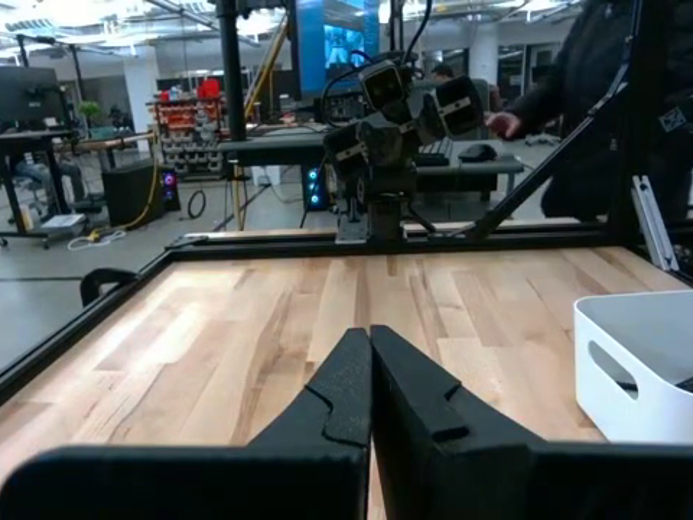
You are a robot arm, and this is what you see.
the spot at pixel (x=448, y=415) vs the spot at pixel (x=347, y=28), which is further away
The spot at pixel (x=347, y=28) is the more distant one.
From this vantage point, how far off is the spot at pixel (x=207, y=174)?
Maybe 4.85 metres.
Going by depth from the camera, is the spot at pixel (x=494, y=236) the nearer one relative to the spot at pixel (x=130, y=139)?
Yes
Of the spot at pixel (x=295, y=163) and the spot at pixel (x=583, y=376), which is a longer way from the camera?
The spot at pixel (x=295, y=163), it's more distant.
